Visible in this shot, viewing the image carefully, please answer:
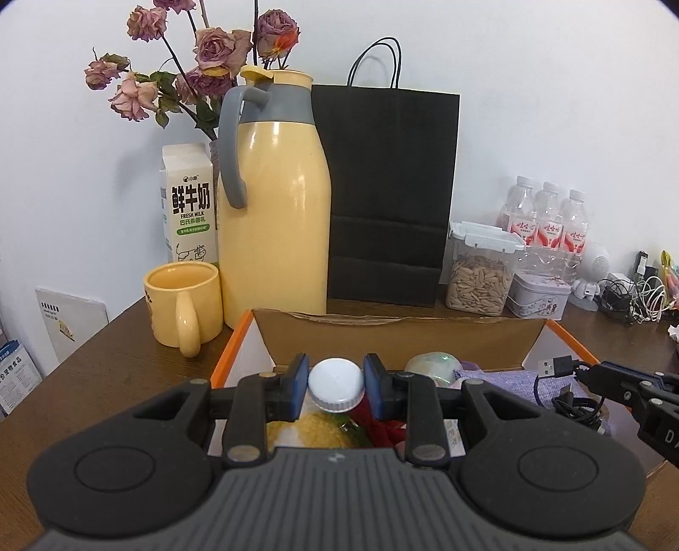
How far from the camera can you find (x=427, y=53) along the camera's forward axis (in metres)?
0.43

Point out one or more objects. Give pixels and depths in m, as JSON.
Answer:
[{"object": "orange-edged box", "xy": [229, 356], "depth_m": 0.216}, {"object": "white bottle cap", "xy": [335, 390], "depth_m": 0.127}]

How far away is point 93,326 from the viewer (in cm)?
74.0

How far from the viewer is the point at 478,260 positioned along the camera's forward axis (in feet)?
1.42

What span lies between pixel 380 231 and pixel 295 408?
15.19 inches

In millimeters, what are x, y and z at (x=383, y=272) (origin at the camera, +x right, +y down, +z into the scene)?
(70, -16, 472)

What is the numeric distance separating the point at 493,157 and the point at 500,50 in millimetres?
220

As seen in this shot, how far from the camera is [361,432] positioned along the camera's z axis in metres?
0.16

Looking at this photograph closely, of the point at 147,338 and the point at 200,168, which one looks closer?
the point at 147,338

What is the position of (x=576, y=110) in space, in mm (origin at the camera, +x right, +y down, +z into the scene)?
(477, -344, 423)

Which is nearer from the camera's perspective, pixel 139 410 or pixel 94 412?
pixel 139 410

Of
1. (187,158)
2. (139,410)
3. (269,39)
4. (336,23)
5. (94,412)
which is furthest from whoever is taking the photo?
(336,23)

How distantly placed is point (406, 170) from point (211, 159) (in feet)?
0.94

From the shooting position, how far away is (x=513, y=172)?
0.49 metres

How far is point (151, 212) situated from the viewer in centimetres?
59.9

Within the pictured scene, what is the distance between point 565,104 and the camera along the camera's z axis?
0.42 m

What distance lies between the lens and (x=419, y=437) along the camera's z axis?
65 millimetres

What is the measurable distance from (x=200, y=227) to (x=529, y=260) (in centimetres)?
55.4
